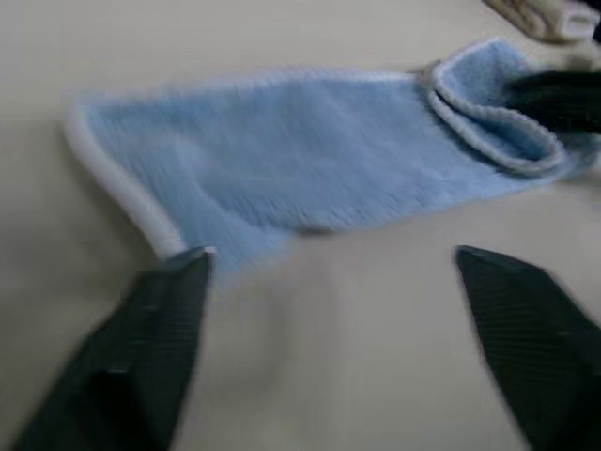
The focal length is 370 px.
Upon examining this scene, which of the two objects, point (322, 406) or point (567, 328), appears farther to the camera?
point (322, 406)

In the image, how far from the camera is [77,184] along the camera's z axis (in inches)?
5.31

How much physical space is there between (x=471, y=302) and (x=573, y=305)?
27mm

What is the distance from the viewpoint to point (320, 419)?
11.0cm

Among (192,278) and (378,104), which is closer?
(192,278)

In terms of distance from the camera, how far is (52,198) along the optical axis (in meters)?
0.129

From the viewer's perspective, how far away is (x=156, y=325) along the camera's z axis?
0.213 ft

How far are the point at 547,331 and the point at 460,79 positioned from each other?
0.239 m

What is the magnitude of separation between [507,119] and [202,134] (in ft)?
0.608

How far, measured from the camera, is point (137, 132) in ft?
0.499

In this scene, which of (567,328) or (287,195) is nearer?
(567,328)

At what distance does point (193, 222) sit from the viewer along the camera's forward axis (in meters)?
0.132

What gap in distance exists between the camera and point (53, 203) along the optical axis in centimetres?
12.9

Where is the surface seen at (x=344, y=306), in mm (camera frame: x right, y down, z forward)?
(16, 30, 138)

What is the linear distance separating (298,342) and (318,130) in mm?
113

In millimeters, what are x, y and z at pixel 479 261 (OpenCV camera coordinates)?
(44, 8, 90)

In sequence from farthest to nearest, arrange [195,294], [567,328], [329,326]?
[329,326] → [195,294] → [567,328]

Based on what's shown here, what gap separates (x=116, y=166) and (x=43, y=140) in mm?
36

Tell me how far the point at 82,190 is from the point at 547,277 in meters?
0.145

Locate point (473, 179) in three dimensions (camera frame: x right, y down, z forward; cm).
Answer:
(9.8, -2.7, 20.9)

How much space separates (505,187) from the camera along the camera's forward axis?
21.6 cm

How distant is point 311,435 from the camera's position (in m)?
0.106

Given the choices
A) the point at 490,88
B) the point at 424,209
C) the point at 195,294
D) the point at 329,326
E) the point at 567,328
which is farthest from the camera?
the point at 490,88
